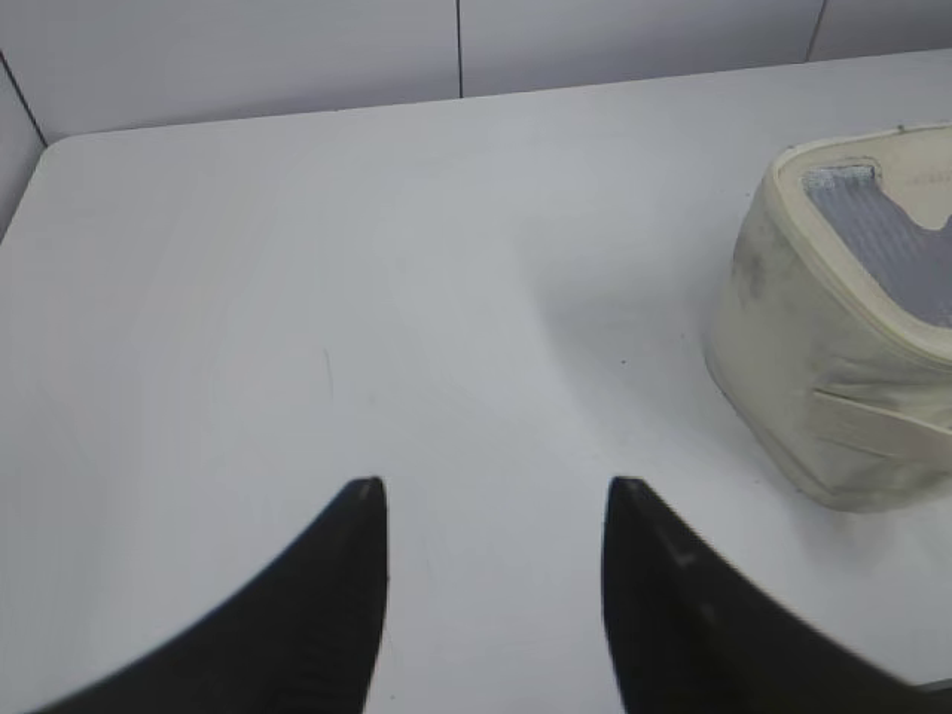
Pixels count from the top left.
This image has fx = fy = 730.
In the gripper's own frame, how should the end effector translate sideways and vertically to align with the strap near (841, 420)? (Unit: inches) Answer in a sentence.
The gripper should go 6.9 inches to the right and 3.7 inches down.
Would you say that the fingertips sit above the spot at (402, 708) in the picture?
Yes.
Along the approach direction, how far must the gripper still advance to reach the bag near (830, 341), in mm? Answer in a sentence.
The forward offset of the bag near (830, 341) from the gripper's fingertips along the gripper's pointing direction is 222 millimetres.
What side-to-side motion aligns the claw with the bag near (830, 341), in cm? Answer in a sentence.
The arm's lateral step to align the jaws with the bag near (830, 341) is 16.1 centimetres to the right.
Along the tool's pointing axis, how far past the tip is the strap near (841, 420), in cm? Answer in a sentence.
The strap near (841, 420) lies ahead of the gripper tips, along the gripper axis, by 22.4 centimetres.
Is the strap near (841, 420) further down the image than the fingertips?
No.
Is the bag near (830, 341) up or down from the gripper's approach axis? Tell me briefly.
You'd move down.
